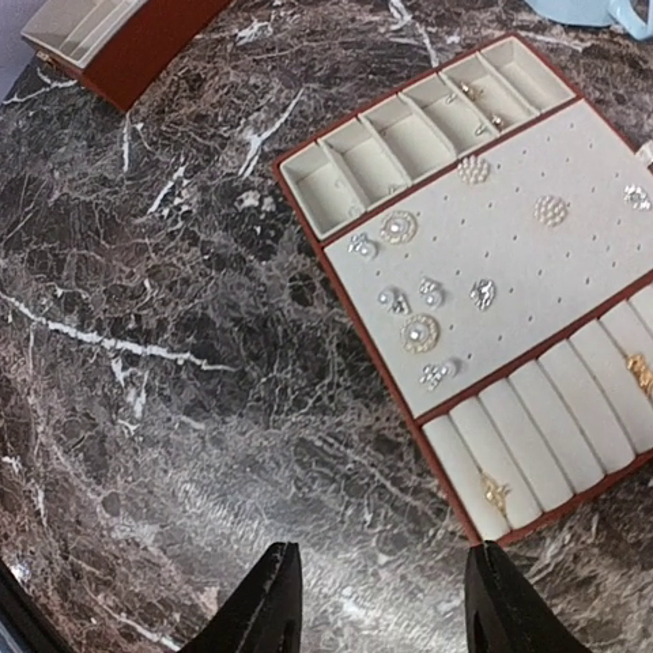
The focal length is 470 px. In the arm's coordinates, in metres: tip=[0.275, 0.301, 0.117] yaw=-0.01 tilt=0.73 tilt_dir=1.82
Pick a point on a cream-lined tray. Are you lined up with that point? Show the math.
Cream-lined tray: at (553, 323)
Going straight down, the gripper lands at: (438, 505)
Offset right in the picture ≈ 0.050 m
Offset up in the picture ≈ 0.074 m
Picture right, in the arm's axes = (cos(yaw), sin(yaw)) = (cos(-0.01), sin(-0.01)) = (1.000, -0.010)
Picture up, in the arm's axes = (-sin(yaw), cos(yaw)) = (0.010, 1.000)
Move = offset right * picture right + offset up * picture up = 0.050 * (1.000, -0.010) + 0.074 * (0.010, 1.000) = (0.051, 0.073) m
Goal = tip + move = (0.275, 0.301) + (0.051, 0.073) = (0.326, 0.374) m
Distance to move = sqrt(0.051^2 + 0.073^2) = 0.089 m
Lined up (within 0.02 m)? 0.089 >= 0.02, so no
